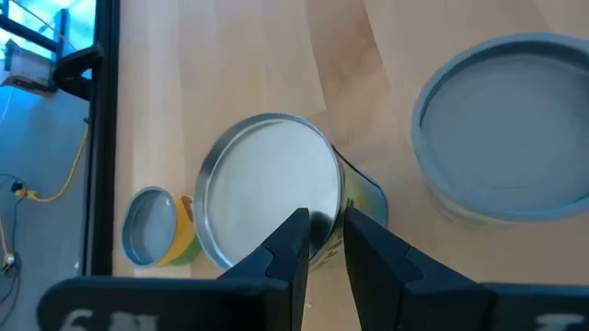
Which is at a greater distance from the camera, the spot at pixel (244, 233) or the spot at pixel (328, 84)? spot at pixel (328, 84)
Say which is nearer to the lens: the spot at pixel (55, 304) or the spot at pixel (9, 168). spot at pixel (55, 304)
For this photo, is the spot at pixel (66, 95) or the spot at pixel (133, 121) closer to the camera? spot at pixel (133, 121)
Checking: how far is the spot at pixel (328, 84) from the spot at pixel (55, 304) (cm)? 21.5
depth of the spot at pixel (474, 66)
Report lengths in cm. 10.9
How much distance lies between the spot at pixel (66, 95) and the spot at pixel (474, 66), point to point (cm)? 275.5
